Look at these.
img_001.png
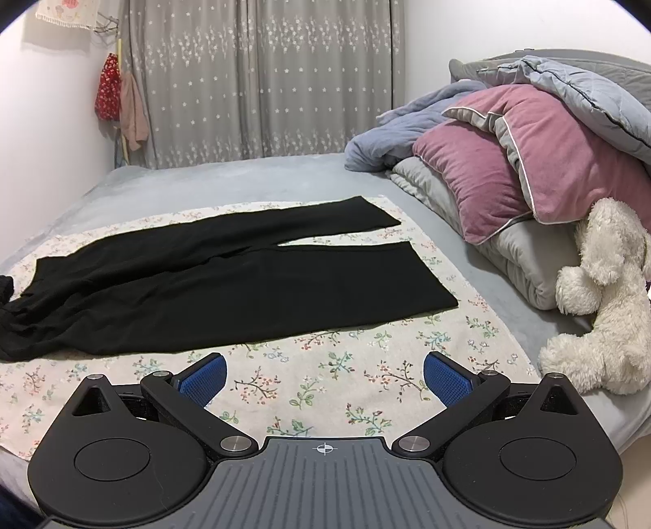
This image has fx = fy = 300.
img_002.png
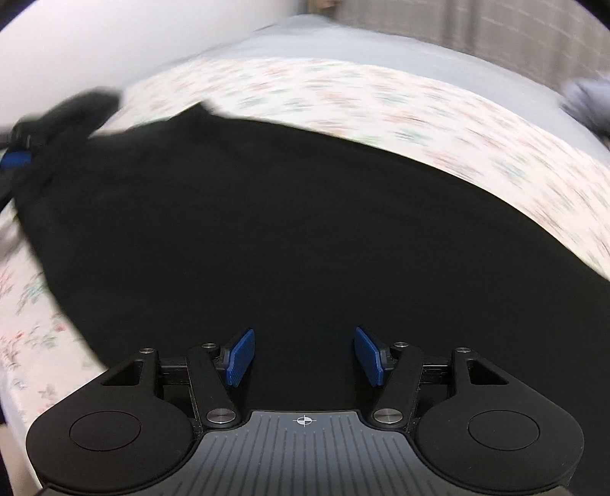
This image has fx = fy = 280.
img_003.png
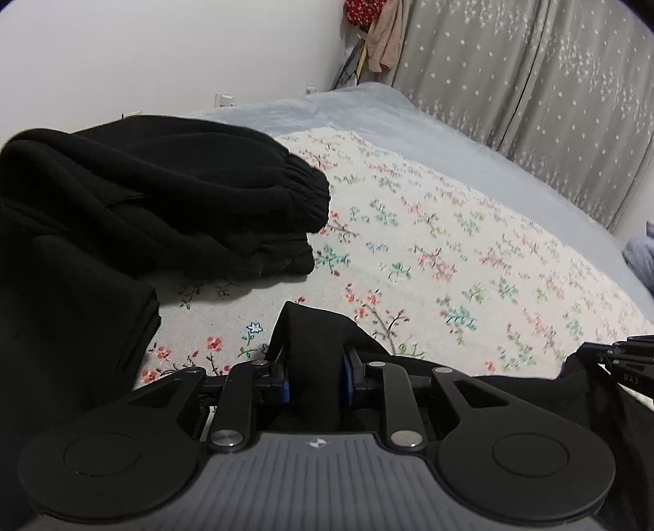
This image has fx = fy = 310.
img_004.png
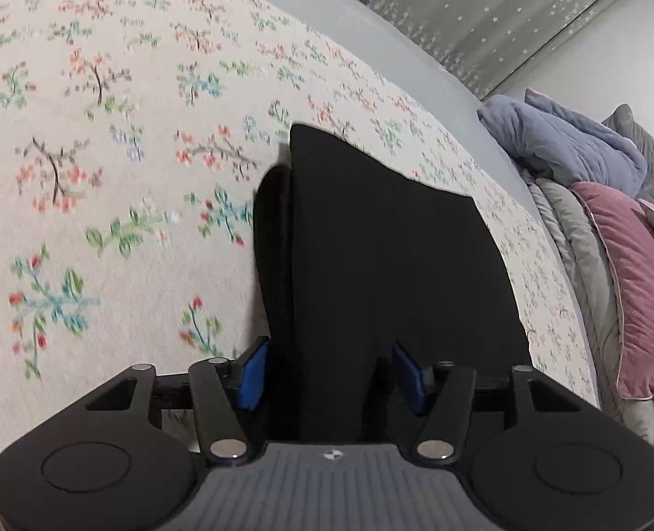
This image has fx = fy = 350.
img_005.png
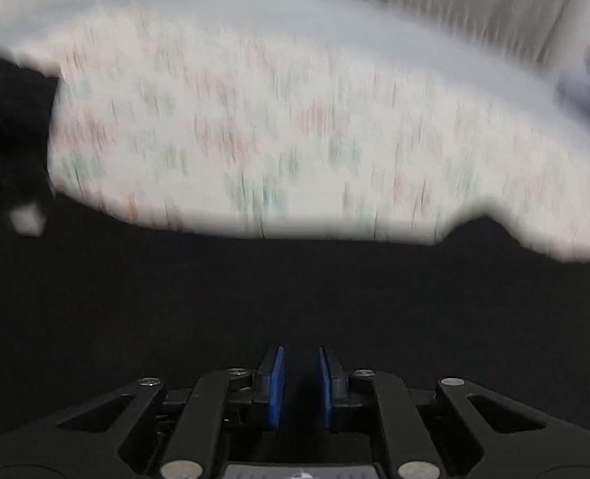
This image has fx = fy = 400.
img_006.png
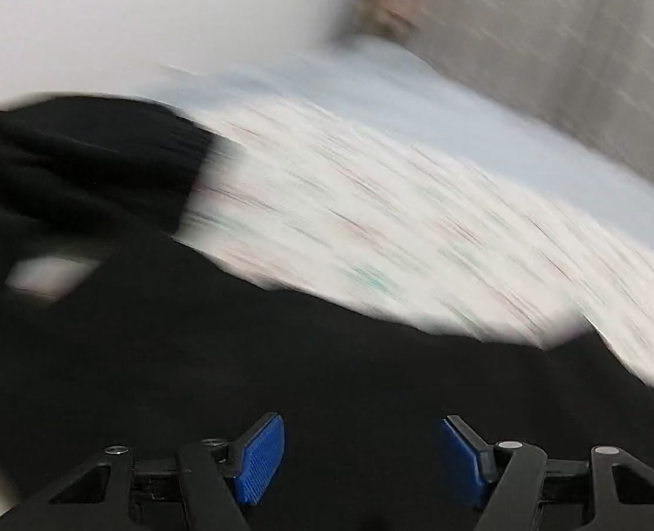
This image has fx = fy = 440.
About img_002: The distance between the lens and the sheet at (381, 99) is 36.0 centimetres.
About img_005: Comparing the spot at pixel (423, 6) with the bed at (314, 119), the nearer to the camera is the bed at (314, 119).
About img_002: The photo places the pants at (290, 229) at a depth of 20.5 centimetres.
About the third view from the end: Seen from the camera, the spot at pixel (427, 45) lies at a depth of 178.8 centimetres.
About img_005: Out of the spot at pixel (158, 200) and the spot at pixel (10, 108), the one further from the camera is the spot at pixel (158, 200).
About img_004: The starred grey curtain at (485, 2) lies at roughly 153.0 centimetres from the camera.
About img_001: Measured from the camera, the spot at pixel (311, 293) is 45.0 centimetres away.
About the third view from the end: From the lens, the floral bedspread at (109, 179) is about 14.2 centimetres away.
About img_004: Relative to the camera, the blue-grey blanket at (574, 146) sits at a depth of 77.5 centimetres.
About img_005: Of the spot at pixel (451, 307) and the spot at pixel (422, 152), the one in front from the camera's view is the spot at pixel (451, 307).
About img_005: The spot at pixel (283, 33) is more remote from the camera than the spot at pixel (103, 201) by 32.6 centimetres.
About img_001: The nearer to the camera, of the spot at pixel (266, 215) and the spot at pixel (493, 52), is the spot at pixel (266, 215).
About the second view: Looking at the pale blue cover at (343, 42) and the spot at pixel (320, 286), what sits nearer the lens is the spot at pixel (320, 286).
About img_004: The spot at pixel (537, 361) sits 31.1 centimetres from the camera.
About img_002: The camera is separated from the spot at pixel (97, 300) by 17.7 centimetres.
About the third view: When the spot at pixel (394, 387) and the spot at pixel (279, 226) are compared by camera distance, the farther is the spot at pixel (279, 226).
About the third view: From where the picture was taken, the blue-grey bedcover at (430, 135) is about 77.9 centimetres away.
